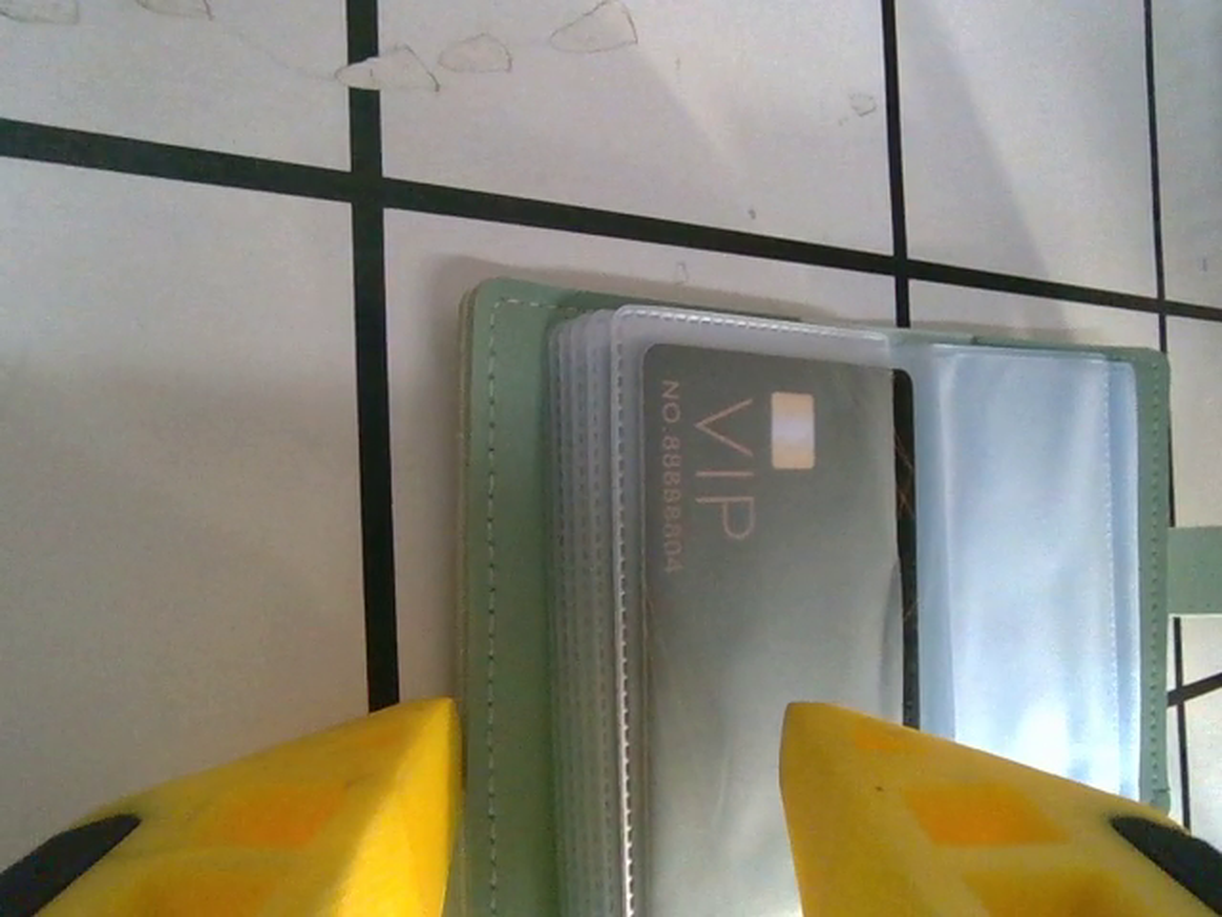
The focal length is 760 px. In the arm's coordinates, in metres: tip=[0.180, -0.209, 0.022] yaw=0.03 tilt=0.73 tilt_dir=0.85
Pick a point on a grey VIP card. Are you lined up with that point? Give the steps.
Grey VIP card: at (764, 633)
Going straight down, the gripper lands at: (615, 736)
Error right in the picture ≈ 0.023 m
Error up in the picture ≈ 0.011 m
Picture right, in the arm's axes = (cos(yaw), sin(yaw)) = (cos(0.03), sin(0.03)) = (1.000, 0.030)
Picture up, in the arm's axes = (-sin(yaw), cos(yaw)) = (-0.030, 1.000)
Move = error right × picture right + error up × picture up = 0.023 × (1.000, 0.030) + 0.011 × (-0.030, 1.000) = (0.023, 0.012) m
New position = tip + move = (0.180, -0.209) + (0.023, 0.012) = (0.203, -0.197) m
Length of the move = √(0.023² + 0.012²) = 0.026 m
Lined up (within 0.02 m)? 0.026 ≥ 0.02, so no
